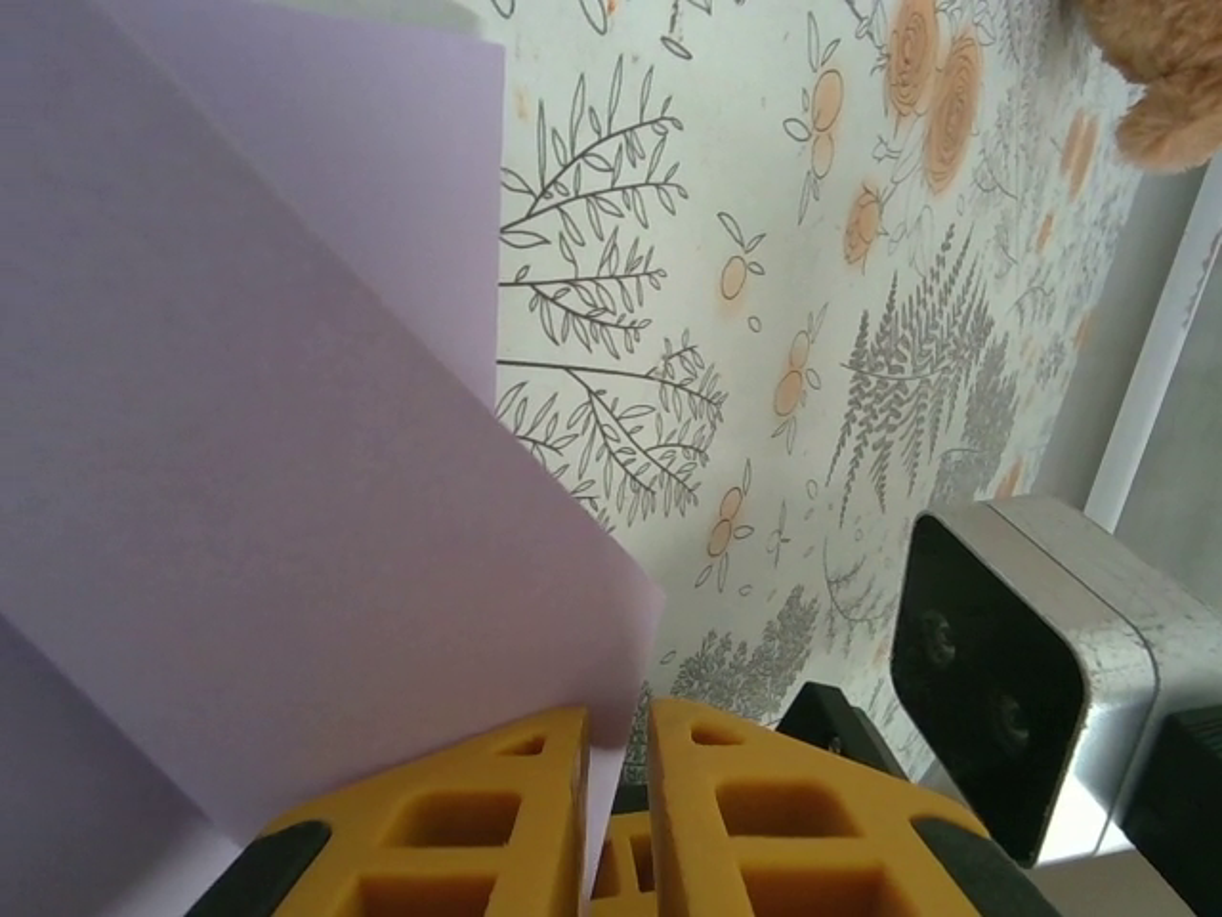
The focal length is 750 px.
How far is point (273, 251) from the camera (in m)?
0.061
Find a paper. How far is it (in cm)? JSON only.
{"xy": [281, 549], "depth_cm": 6.7}
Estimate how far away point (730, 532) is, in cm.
17.0
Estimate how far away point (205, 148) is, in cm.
5.7
